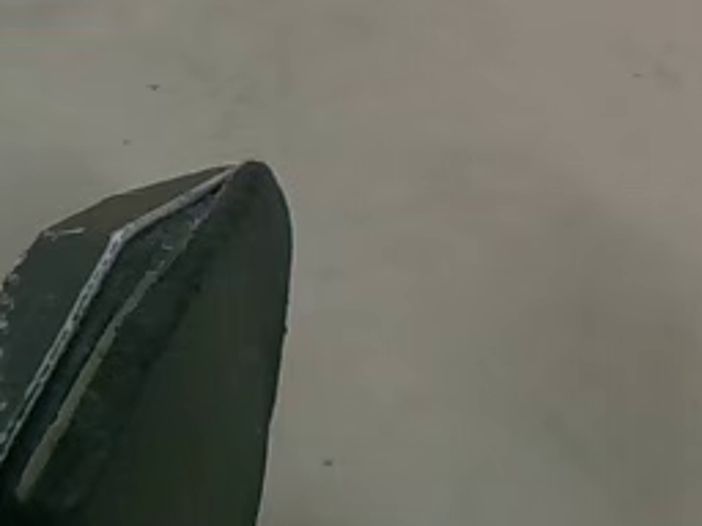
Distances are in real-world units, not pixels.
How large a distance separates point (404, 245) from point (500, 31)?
0.038m

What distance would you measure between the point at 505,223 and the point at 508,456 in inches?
1.18

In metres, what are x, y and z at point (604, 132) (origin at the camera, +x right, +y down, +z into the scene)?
(0.035, -0.018, 0.146)

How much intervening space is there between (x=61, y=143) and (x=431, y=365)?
0.164ft

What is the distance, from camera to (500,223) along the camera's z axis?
0.137 metres

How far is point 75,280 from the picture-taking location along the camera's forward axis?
0.073 meters

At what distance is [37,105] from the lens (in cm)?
13.3

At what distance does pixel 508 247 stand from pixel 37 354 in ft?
0.255

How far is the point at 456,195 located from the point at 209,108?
0.033m

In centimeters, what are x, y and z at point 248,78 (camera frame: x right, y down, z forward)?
(-1.3, -2.4, 14.1)

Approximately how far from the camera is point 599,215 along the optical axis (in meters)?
0.140

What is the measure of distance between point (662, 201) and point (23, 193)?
7.9 cm

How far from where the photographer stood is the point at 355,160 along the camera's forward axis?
0.138 metres

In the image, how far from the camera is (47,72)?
5.33 inches

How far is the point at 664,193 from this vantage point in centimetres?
14.2

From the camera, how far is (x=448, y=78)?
146mm

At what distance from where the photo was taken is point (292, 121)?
139 millimetres

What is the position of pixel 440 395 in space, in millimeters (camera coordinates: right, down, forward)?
(10, 15, 125)
